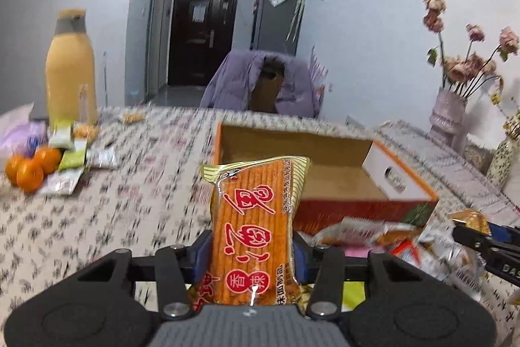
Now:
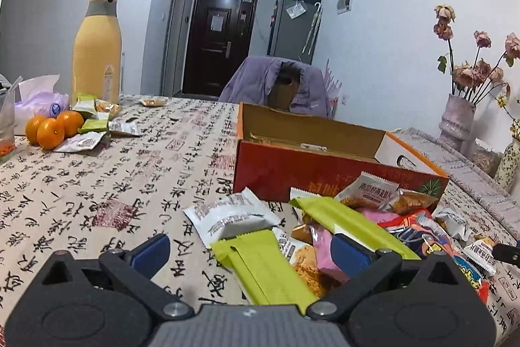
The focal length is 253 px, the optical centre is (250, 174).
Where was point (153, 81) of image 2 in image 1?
[137, 78]
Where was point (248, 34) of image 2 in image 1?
[231, 22]
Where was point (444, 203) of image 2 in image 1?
[433, 217]
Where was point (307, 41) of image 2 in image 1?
[291, 27]
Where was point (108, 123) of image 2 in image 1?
[86, 153]
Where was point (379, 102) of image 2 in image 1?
[367, 90]
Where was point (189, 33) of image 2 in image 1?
[172, 26]
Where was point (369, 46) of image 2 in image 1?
[355, 33]
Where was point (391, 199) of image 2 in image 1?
[375, 234]
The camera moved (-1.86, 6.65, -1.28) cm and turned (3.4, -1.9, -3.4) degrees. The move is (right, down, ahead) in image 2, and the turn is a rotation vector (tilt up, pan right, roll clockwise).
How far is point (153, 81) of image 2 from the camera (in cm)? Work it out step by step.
Match in image 1: (137, 78)
Lens distortion: too large to triangulate
Depth ~ 298.1 cm
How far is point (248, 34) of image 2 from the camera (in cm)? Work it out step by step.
Match in image 1: (231, 22)
Lens distortion: too large to triangulate
Depth ~ 428.1 cm
